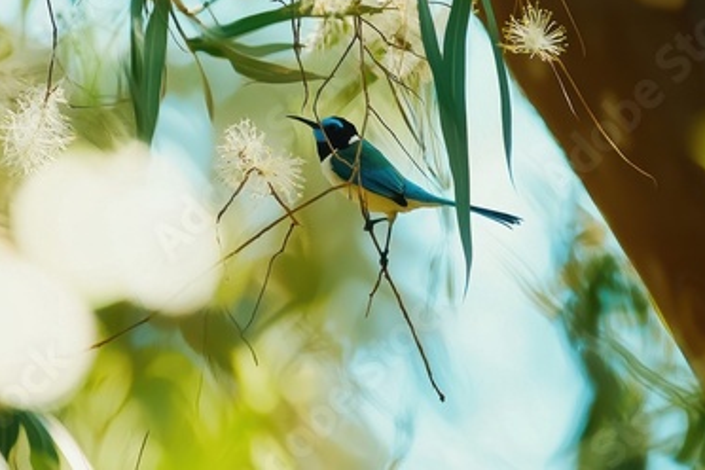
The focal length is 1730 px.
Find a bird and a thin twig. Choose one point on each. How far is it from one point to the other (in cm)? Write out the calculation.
Bird: at (376, 177), depth ≈ 85.8 cm
Thin twig: at (414, 334), depth ≈ 85.6 cm
Difference in the image plane ≈ 8.0 cm
Depth difference = 85.8 - 85.6 = 0.2 cm
Straight-line distance = √(difference in the image plane² + depth difference²) = √(8.0² + 0.2²) = 8.0 cm
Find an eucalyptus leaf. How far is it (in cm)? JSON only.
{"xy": [251, 61], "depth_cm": 86.6}
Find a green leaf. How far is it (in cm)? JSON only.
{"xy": [459, 101], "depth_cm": 71.1}
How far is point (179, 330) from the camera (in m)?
0.878
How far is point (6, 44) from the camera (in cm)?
87.9
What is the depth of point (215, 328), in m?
0.874
